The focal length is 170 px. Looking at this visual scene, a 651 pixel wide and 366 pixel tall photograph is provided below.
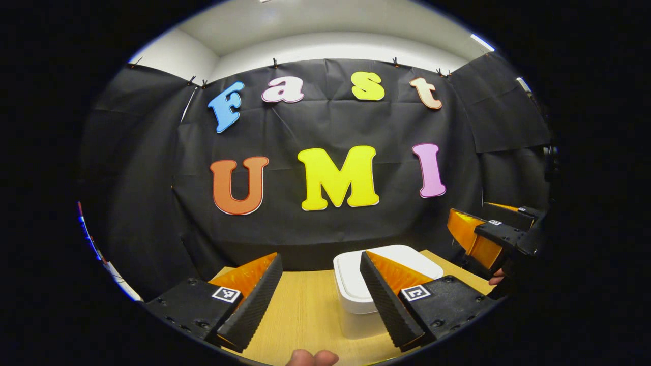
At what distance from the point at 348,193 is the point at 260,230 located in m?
0.409

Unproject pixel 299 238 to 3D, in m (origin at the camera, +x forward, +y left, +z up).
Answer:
(0.639, 0.100, -0.248)

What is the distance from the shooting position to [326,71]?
0.629 metres

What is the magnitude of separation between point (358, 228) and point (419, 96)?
0.848 metres

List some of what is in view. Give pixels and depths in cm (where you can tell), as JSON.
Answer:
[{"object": "wooden worktop", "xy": [305, 310]}, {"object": "white garbage bin", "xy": [351, 292], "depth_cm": 20.2}]

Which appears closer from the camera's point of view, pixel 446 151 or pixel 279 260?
pixel 279 260

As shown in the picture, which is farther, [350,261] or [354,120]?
[354,120]

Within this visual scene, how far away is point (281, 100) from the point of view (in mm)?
640

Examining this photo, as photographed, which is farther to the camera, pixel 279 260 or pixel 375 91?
pixel 375 91

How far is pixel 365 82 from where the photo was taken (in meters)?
0.644

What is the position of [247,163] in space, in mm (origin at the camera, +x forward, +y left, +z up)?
(633, 324, 110)

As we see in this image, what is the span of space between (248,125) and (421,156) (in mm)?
814

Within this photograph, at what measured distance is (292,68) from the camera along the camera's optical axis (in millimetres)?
631

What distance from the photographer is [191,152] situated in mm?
593

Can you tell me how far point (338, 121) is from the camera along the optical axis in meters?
0.650

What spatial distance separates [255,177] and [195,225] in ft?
1.422

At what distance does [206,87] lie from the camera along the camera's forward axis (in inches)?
23.90

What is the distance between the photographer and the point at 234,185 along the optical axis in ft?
2.064
